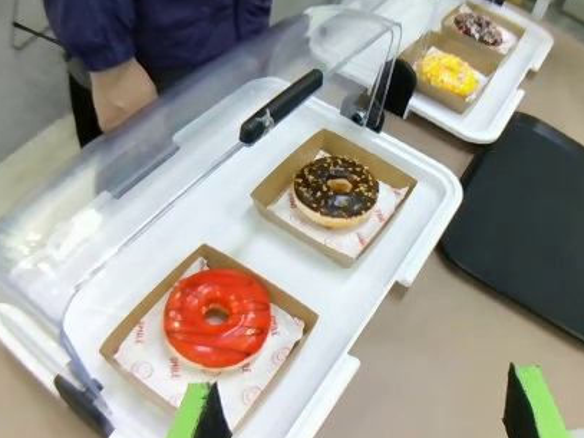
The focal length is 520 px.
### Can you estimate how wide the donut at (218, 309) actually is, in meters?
~0.091 m

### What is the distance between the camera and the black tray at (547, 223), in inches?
~25.0 in

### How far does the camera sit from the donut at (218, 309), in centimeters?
~44.3 cm

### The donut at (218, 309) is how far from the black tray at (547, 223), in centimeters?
~42.9 cm

